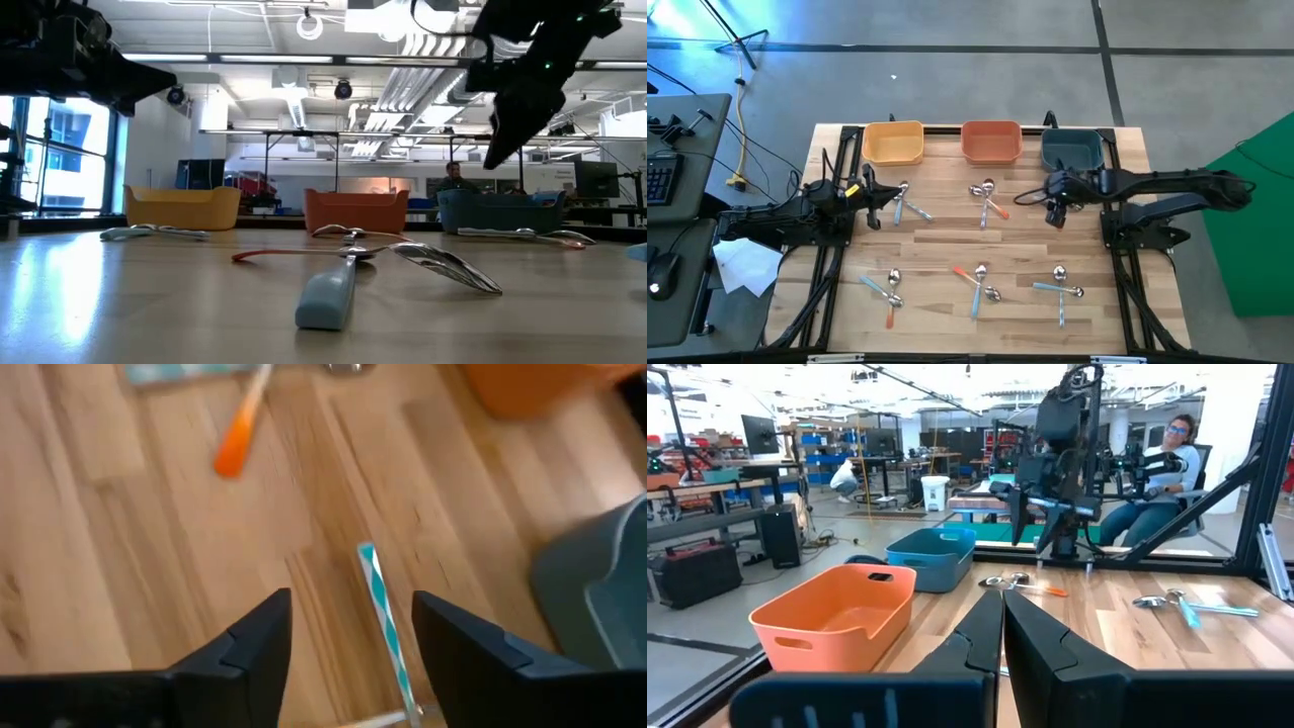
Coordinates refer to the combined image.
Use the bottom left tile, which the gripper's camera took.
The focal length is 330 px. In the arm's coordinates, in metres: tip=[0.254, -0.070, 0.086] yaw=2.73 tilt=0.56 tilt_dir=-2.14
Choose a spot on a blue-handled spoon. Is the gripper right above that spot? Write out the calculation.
Blue-handled spoon: pixel (384, 607)
Spot straight below the gripper: (331, 605)
Offset right in the picture ≈ 0.034 m
Offset up in the picture ≈ 0.000 m
Picture right, in the arm's axes = (cos(yaw), sin(yaw)) = (cos(2.73), sin(2.73)) = (-0.916, 0.400)
Picture up, in the arm's axes = (-sin(yaw), cos(yaw)) = (-0.400, -0.916)
Move = offset right × picture right + offset up × picture up = 0.034 × (-0.916, 0.400) + 0.000 × (-0.400, -0.916) = (-0.031, 0.014) m
Target = tip + move = (0.254, -0.070) + (-0.031, 0.014) = (0.223, -0.056) m
Length of the move = √((-0.031)² + 0.014²) = 0.034 m
Lined up (within 0.02 m)? 0.034 ≥ 0.02, so no
